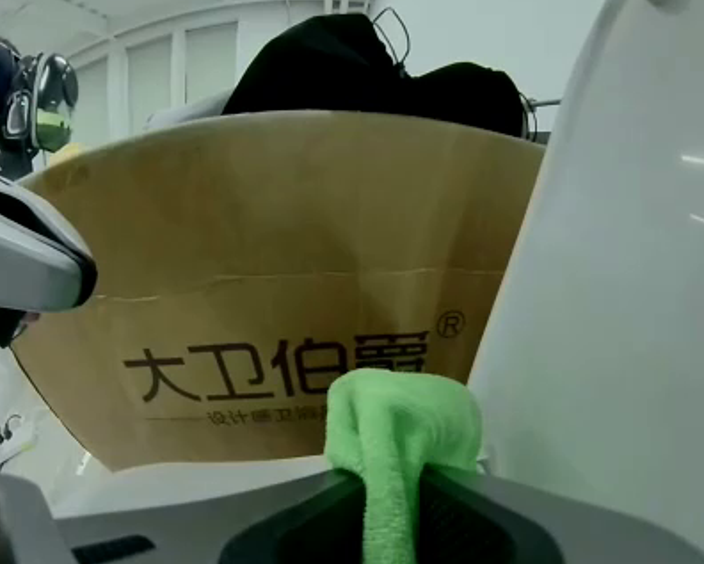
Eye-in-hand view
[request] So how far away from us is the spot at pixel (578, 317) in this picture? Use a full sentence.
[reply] The camera sees the spot at pixel (578, 317) at a depth of 89 mm.
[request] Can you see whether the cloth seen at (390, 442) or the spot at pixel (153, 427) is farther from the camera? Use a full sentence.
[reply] Of the pair the cloth seen at (390, 442) and the spot at pixel (153, 427), the one farther out is the spot at pixel (153, 427).
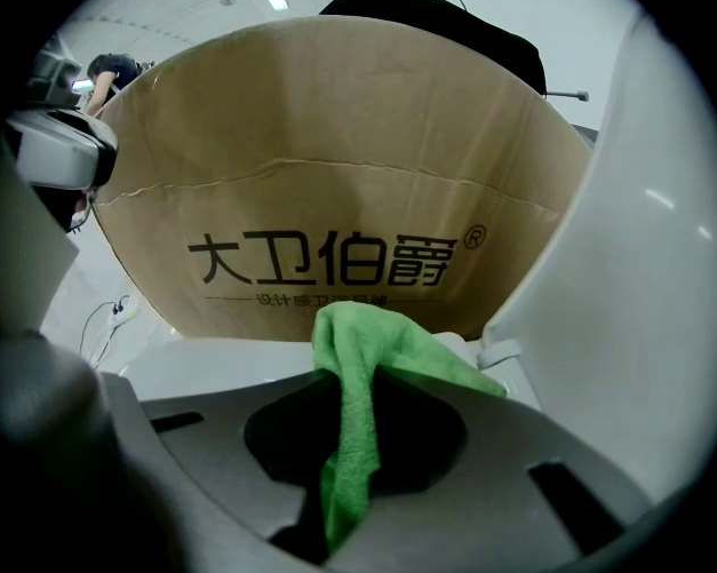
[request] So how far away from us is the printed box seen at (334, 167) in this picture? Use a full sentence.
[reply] The camera sees the printed box seen at (334, 167) at a depth of 131 mm.
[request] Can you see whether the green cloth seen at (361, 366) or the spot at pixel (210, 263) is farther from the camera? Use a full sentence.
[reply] Of the pair the green cloth seen at (361, 366) and the spot at pixel (210, 263), the one farther out is the spot at pixel (210, 263).
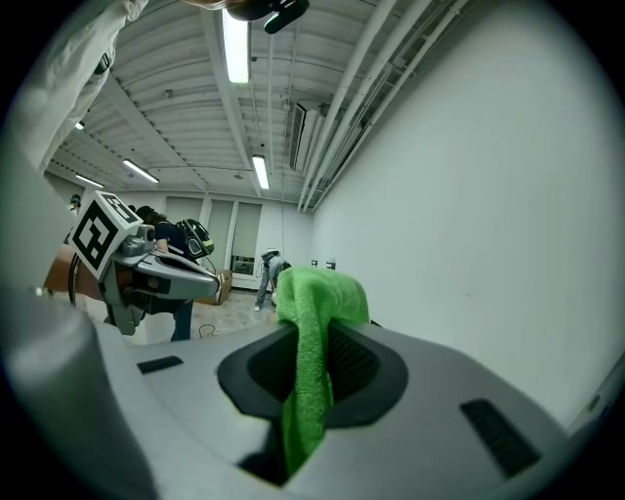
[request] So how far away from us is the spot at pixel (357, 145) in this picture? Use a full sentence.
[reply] The camera sees the spot at pixel (357, 145) at a depth of 1439 mm.
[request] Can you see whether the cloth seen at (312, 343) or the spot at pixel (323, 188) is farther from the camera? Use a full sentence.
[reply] Of the pair the cloth seen at (312, 343) and the spot at pixel (323, 188), the one farther out is the spot at pixel (323, 188).
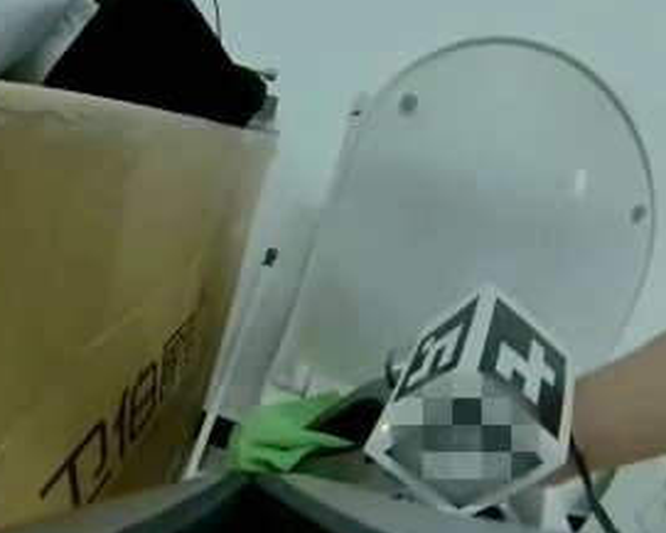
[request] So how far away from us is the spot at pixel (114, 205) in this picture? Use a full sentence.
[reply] The camera sees the spot at pixel (114, 205) at a depth of 140 mm.
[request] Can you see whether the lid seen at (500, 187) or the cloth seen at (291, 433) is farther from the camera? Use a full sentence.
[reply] Of the pair the lid seen at (500, 187) and the cloth seen at (291, 433), the one farther out is the lid.
